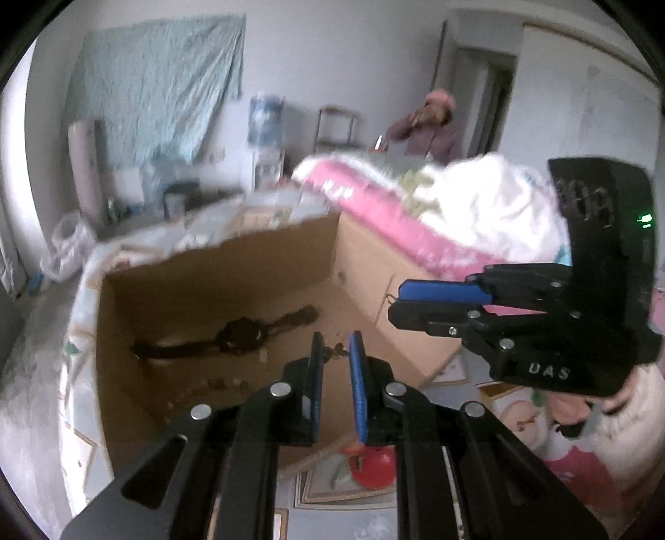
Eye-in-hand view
- Nearer to camera: pixel column 134, row 221, or pixel column 293, row 304?
(a) pixel column 293, row 304
(b) pixel column 134, row 221
- (a) pixel column 293, row 304
- Find the distance between pixel column 274, row 363 and the camera.
(a) 748 mm
(b) 267 mm
(c) 447 mm
- (b) 267 mm
- I'm checking: pixel column 200, row 179 further than 3800 mm from the camera?
(a) No
(b) Yes
- (a) No
- Please report the distance between the lens and pixel column 245, row 98.
(a) 511 mm
(b) 853 mm
(c) 2372 mm
(d) 1423 mm
- (d) 1423 mm
